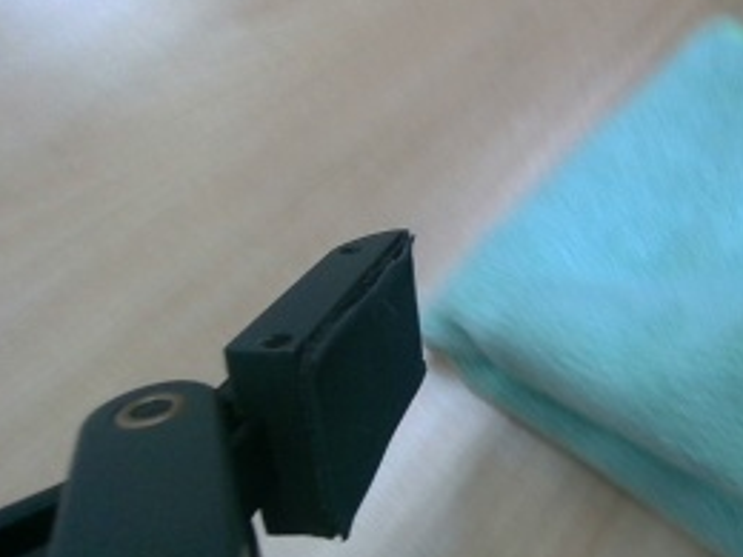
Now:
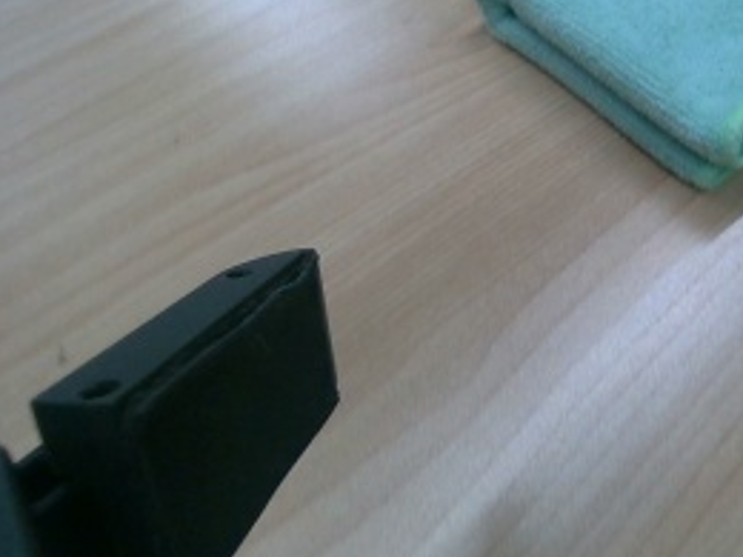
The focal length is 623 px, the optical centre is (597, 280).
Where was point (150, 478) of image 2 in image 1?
on the gripper
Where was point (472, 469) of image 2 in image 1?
out of view
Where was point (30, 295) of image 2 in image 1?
out of view
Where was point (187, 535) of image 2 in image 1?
on the gripper
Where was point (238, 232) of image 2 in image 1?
out of view
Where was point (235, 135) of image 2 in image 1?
out of view
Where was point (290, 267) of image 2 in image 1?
on the gripper
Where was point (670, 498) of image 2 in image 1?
out of view
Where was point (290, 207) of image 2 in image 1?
out of view
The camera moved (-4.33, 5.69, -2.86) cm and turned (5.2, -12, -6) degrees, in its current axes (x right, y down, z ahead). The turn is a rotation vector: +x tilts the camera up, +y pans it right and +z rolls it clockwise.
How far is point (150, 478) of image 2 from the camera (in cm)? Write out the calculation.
Match in image 1: it moves with the camera, so can't triangulate
Depth by eye ≈ 5.7 cm
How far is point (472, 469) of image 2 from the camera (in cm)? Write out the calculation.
Match in image 1: out of view, so can't triangulate
Depth by eye ≈ 15.4 cm
